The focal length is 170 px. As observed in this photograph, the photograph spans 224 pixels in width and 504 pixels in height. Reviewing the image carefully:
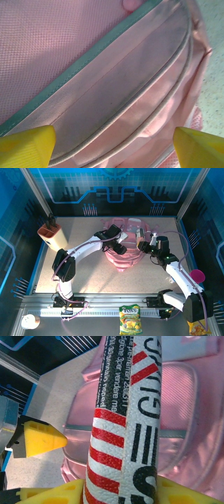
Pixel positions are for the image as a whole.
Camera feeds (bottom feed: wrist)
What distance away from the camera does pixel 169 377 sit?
19.9 centimetres

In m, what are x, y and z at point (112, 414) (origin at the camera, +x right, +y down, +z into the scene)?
(0.000, -0.002, 0.064)

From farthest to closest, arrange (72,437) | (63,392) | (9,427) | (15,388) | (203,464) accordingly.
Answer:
1. (15,388)
2. (63,392)
3. (72,437)
4. (203,464)
5. (9,427)

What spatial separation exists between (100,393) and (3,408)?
0.114 meters

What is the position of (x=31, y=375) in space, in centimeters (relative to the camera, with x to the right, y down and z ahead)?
(-39.9, -22.0, 83.0)

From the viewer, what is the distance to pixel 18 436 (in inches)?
8.44

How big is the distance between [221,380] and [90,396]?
0.192 m

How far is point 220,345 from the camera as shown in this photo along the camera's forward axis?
7.61 inches

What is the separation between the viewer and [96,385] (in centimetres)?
28.9

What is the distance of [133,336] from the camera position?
0.236ft

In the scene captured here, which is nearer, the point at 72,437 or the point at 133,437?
the point at 133,437

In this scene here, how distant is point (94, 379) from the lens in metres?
0.306

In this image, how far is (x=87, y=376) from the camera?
32.7cm

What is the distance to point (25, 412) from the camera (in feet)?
2.523

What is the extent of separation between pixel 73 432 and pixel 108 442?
22.8 centimetres

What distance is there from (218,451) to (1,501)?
0.683 ft

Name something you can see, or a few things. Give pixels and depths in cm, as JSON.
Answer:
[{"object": "backpack", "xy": [182, 397], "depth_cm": 17.9}, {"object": "pencil case", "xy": [127, 427], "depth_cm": 6.2}]

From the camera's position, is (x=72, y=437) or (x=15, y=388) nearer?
(x=72, y=437)
